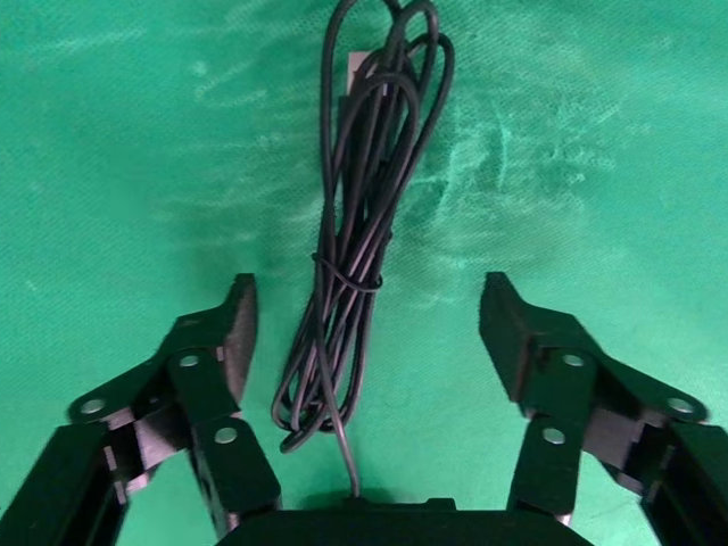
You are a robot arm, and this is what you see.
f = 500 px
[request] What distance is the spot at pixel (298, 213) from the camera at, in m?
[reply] 0.166 meters
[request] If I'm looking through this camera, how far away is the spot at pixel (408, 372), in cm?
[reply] 19.3 centimeters
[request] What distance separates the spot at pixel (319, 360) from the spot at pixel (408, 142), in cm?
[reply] 7.7 centimeters
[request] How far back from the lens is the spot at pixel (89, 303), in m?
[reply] 0.165 meters
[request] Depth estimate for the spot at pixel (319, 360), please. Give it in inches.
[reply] 6.6 inches
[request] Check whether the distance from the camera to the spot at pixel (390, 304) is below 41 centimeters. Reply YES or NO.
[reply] YES
